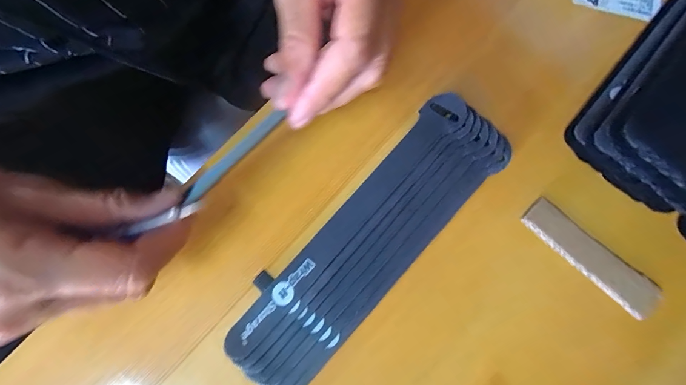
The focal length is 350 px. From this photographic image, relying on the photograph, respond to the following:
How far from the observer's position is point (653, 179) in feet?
0.604

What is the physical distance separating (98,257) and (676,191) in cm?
27.7

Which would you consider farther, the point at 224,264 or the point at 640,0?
the point at 640,0

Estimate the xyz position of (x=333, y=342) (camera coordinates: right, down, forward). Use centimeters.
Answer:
(-0.6, 8.4, 19.6)

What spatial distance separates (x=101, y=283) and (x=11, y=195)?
53 mm

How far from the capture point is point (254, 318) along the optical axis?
19.8 cm

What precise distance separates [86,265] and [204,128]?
32.1 cm

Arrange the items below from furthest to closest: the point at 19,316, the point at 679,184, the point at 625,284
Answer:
the point at 625,284, the point at 679,184, the point at 19,316

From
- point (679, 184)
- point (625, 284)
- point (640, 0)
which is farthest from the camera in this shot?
point (640, 0)

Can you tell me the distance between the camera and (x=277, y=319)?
196mm

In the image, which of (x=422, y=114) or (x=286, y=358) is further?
(x=422, y=114)

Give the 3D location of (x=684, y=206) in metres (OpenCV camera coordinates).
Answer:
(0.182, 0.008, 0.186)

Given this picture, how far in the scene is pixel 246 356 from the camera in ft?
0.624

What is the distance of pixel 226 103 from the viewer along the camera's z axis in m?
0.436

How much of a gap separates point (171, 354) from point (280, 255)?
3.28 inches

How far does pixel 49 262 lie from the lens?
13.4 cm

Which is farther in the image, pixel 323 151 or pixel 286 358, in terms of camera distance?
pixel 323 151

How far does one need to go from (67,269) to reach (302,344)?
116mm

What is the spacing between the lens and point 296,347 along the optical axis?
0.193 m

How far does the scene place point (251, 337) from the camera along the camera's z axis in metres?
0.194

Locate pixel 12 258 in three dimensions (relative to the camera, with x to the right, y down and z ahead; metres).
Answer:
(-0.122, 0.024, 0.128)

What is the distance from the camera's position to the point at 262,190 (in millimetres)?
215
